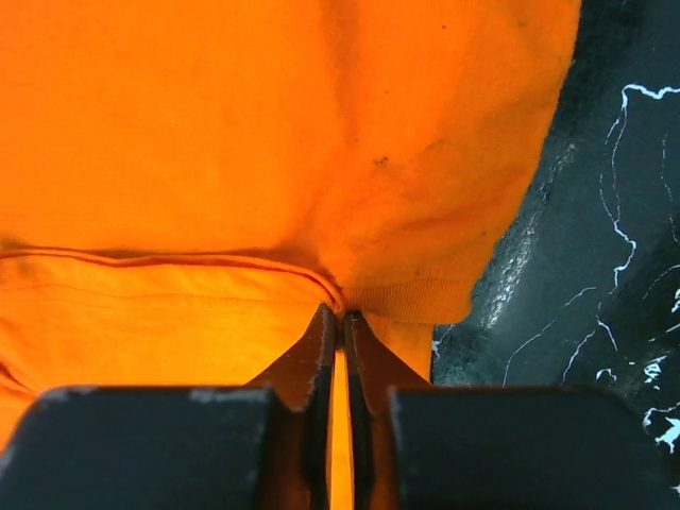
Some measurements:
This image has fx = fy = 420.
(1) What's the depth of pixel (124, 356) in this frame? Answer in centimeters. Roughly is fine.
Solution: 18 centimeters.
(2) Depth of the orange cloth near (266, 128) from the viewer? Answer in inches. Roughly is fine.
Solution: 5 inches.
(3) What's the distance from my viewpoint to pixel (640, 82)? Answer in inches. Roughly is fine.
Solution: 5 inches.
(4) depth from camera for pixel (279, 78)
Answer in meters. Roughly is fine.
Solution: 0.13 meters.
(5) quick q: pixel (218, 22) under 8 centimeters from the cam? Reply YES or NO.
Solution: NO.
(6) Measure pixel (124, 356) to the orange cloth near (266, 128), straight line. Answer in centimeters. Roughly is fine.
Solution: 12 centimeters.
